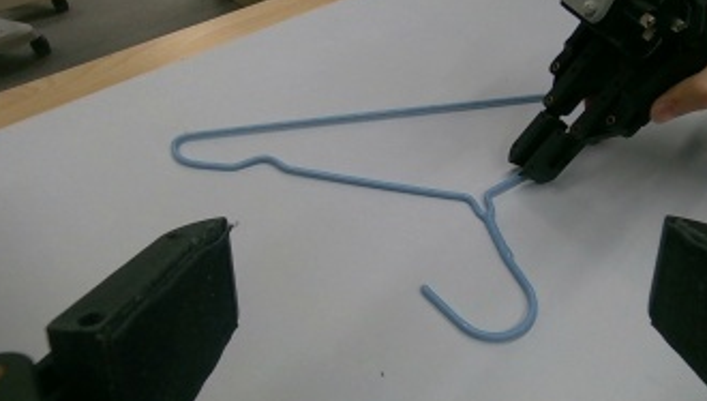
the spot at column 7, row 1 camera depth (centimetres) ... 118.3
farther one between the spot at column 320, row 312 and the spot at column 187, row 387 ... spot at column 320, row 312
the spot at column 495, row 256 observed depth (centimetres) ... 26.5
